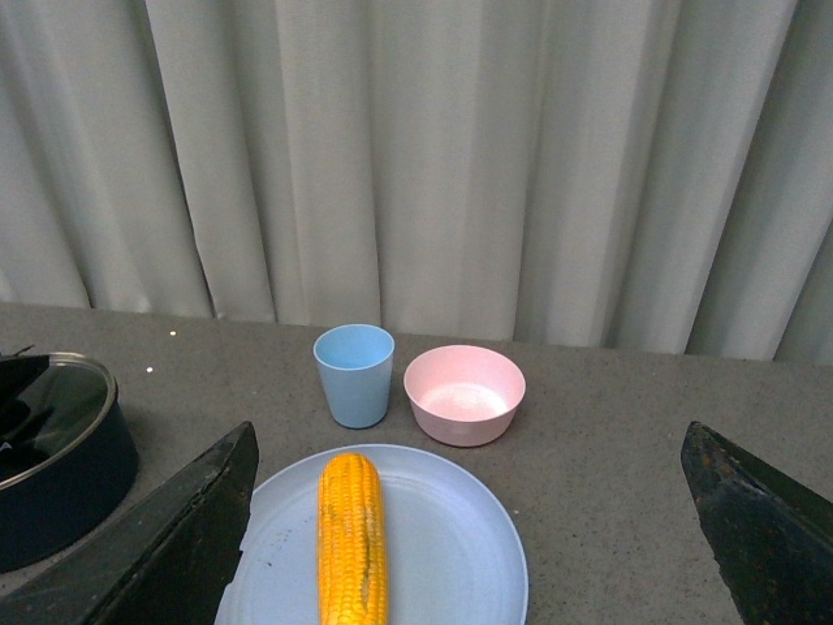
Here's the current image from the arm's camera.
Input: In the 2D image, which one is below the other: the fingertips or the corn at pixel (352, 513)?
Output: the corn at pixel (352, 513)
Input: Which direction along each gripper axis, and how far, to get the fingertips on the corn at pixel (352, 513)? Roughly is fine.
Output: left 5 cm, then down 23 cm, then forward 17 cm
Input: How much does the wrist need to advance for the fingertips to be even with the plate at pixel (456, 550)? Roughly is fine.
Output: 18 cm
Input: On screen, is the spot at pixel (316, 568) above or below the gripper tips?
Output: below
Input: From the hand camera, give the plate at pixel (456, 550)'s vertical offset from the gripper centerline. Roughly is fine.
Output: down 28 cm
